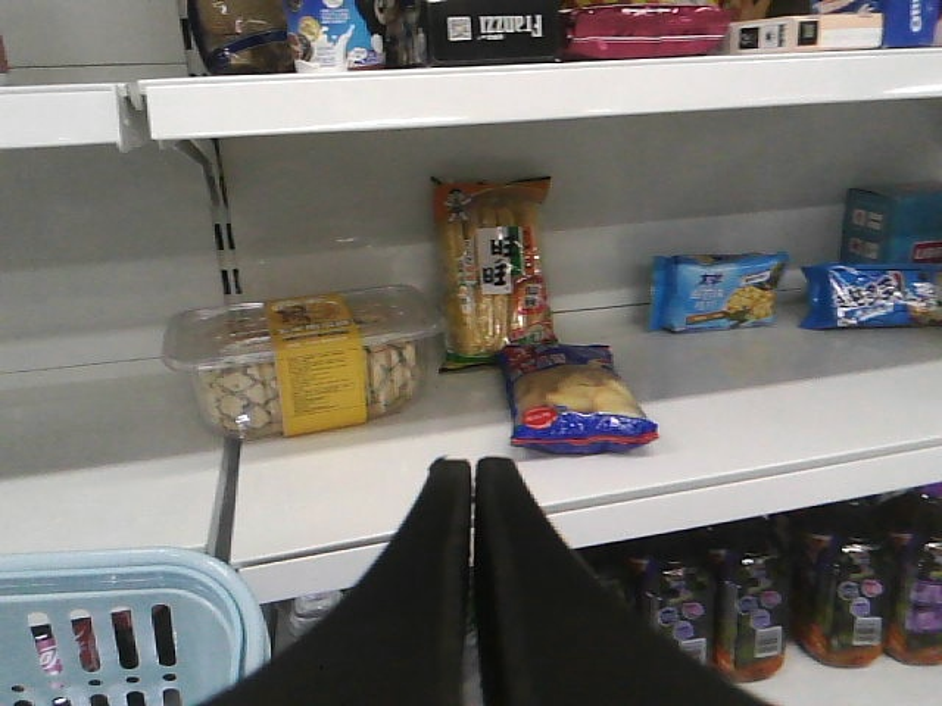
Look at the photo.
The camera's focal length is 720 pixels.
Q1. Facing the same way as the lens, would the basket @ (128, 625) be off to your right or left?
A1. left

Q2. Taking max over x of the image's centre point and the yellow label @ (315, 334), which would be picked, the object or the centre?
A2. the centre

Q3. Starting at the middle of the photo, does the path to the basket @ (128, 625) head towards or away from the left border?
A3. towards

